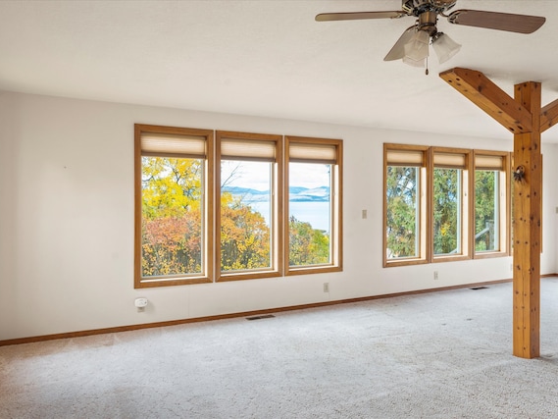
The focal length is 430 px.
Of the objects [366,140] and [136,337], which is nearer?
[136,337]

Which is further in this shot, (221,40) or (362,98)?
(362,98)

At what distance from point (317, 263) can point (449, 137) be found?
9.80ft

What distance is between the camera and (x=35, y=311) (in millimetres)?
4231

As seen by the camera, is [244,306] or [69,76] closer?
[69,76]

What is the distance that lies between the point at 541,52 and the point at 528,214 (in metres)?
1.36

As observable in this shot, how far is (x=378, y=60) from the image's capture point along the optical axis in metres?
3.32

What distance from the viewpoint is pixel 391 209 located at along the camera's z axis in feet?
21.1

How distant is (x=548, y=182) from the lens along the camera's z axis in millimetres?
7911

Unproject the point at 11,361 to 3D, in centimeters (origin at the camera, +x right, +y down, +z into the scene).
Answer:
(-232, 132, 371)

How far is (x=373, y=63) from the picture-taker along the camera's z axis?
338 cm

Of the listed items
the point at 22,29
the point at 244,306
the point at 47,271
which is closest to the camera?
the point at 22,29

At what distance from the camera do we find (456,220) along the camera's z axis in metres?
7.02

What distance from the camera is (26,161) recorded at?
420cm

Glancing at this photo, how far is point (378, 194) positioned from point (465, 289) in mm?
2128

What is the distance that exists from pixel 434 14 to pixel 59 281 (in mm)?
4069

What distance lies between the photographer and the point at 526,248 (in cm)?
380

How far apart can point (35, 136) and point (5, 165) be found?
1.28ft

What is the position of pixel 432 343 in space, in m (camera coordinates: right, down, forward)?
(1.49, 1.30, 4.18)

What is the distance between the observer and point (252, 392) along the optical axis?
3102 millimetres

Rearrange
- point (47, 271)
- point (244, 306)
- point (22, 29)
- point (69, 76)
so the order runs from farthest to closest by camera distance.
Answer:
point (244, 306) > point (47, 271) > point (69, 76) > point (22, 29)

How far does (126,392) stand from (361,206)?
394cm

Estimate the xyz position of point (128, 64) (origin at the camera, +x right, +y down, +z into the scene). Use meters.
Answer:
(-1.16, -1.12, 3.32)
